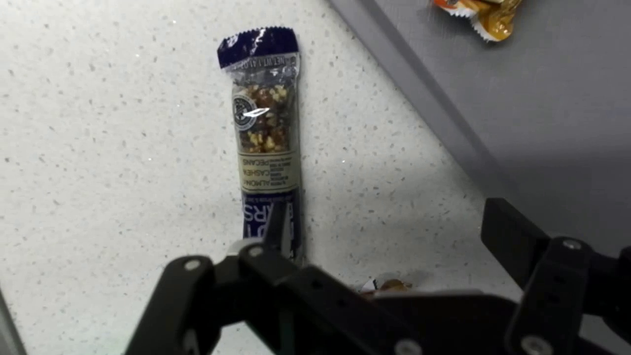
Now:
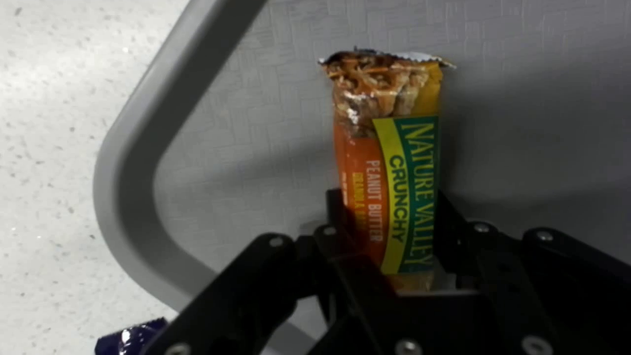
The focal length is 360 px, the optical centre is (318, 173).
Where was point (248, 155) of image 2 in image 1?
out of view
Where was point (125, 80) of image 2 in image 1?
out of view
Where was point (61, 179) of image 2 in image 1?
out of view
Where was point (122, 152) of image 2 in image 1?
out of view
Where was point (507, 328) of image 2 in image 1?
on the gripper
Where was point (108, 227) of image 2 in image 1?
out of view
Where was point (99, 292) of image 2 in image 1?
out of view
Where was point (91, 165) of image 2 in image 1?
out of view
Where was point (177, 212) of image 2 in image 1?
out of view
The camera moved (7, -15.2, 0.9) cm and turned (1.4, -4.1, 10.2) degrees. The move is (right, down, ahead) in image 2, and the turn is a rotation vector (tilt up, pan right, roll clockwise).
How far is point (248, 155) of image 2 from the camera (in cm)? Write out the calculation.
Match in image 1: out of view, so can't triangulate
Estimated depth ≈ 17.0 cm
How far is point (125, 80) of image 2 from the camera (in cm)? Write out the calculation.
Match in image 1: out of view, so can't triangulate
Estimated depth ≈ 16.5 cm
